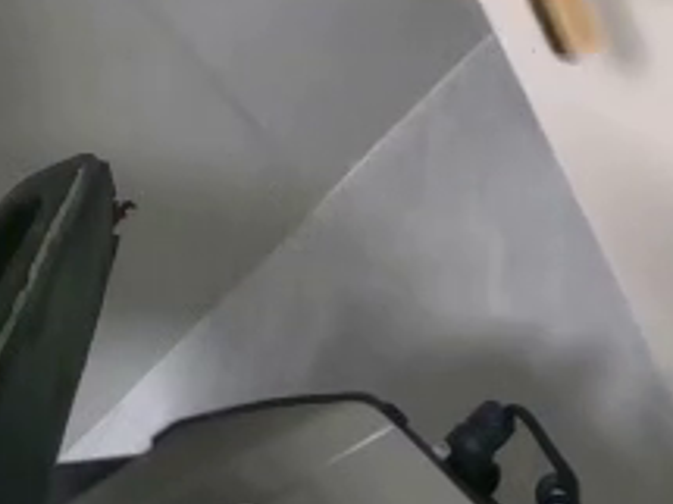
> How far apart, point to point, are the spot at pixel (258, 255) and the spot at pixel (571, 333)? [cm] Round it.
33cm
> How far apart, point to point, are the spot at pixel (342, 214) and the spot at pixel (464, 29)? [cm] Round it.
22cm
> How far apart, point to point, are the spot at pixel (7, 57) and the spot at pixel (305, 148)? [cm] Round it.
30cm
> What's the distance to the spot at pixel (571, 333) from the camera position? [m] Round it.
0.83m
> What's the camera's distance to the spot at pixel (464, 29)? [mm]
990mm
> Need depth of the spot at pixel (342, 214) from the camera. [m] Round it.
1.01m
